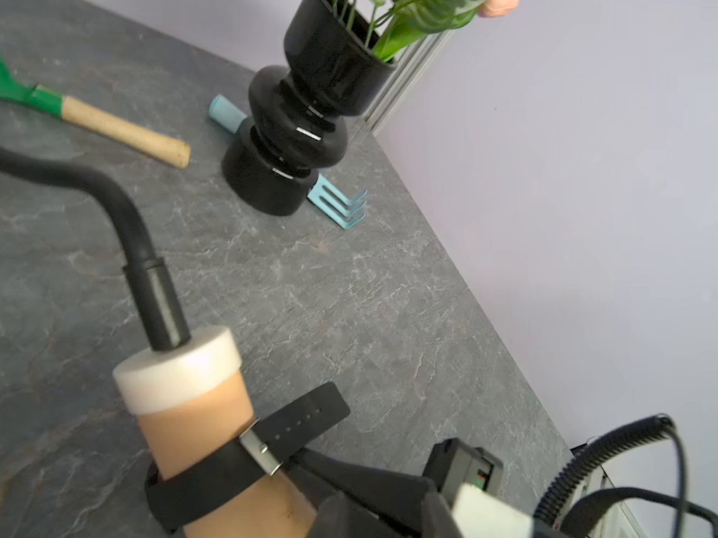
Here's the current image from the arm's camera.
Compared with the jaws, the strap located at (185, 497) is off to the left.
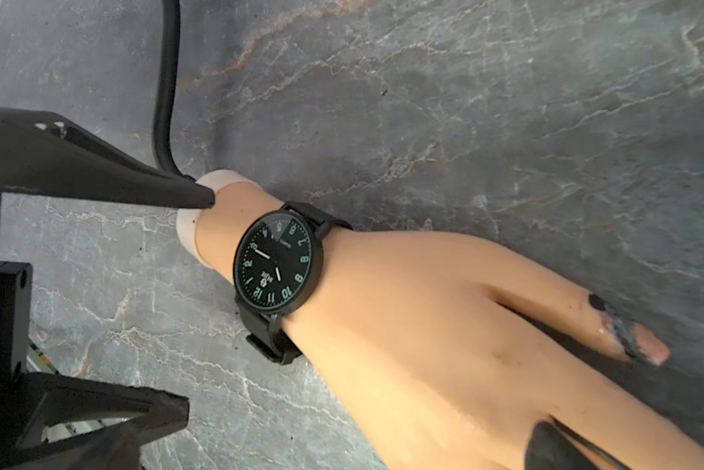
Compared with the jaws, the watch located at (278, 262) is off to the left.
